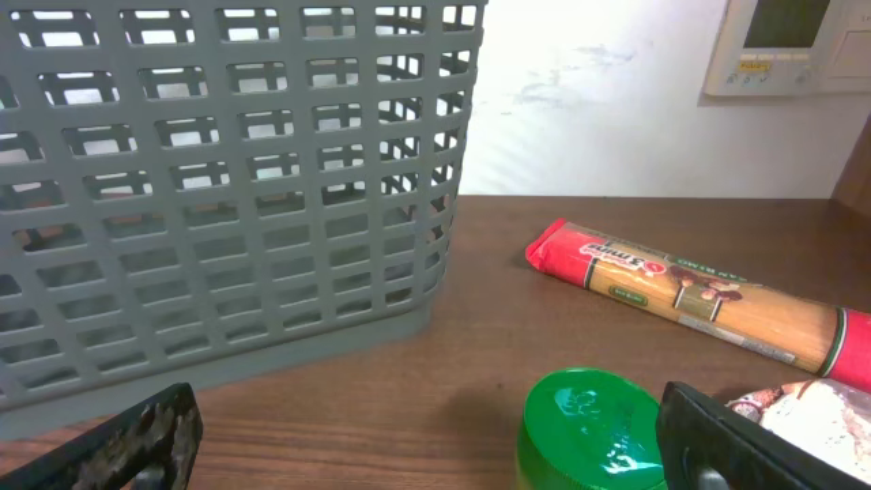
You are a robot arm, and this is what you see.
1. How far apart sideways are the gripper tips and the green-lidded jar at <588, 449>, and in what direction (cm)? Return JSON. Positive means right.
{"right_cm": 6.4}
2. How much does the wrist need to advance for the fingertips to be even with the green-lidded jar at <588, 449> (cm)? Return JSON.
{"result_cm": 5.8}
